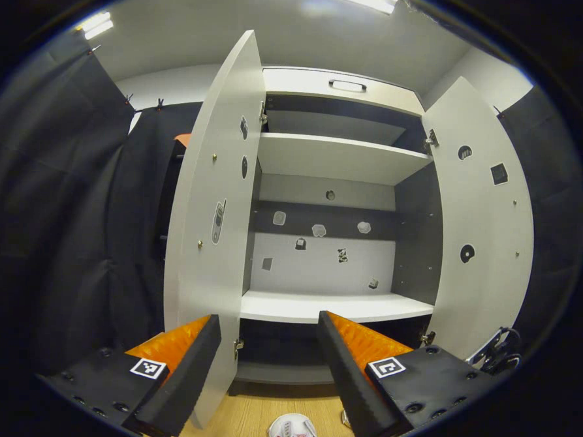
(1) Find the depth of the point at (233,174).
Solution: 10.0 inches
(2) What's the length of the vector from the point at (175,311) to the point at (277,107)?
Solution: 25.5 inches
(3) what depth is the point at (149,349) at
Solution: 2.9 inches
(4) Say which is nearer to the lens: the point at (386,177) or the point at (175,311).
Solution: The point at (175,311)
(5) Is the point at (277,107) less than 9 inches out from the lens? Answer yes or no.
Solution: No
